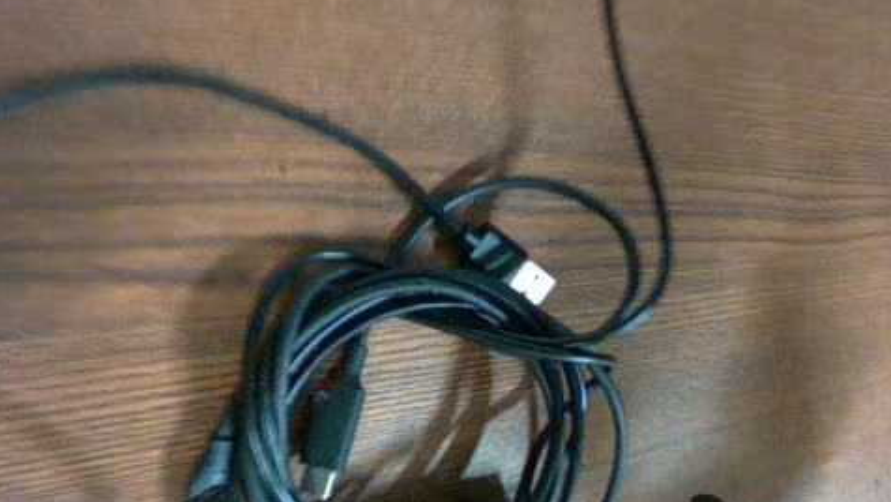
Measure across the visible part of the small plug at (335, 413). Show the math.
True span ~ 4.0 cm
Opposite edges: (314, 493), (354, 343)
Apparent span = sqrt((354 - 314)**2 + (493 - 343)**2) = 155 px
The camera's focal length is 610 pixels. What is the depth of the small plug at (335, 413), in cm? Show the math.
Distance from the camera = focal length * true span / apparent span = 610 * 4.0 / 155 = 15.7 cm
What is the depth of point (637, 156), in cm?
22.2
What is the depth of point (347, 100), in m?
0.170
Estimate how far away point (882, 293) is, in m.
0.303
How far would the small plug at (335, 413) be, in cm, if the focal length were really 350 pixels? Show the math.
Distance from the camera = focal length * true span / apparent span = 350 * 4.0 / 155 = 9.0 cm
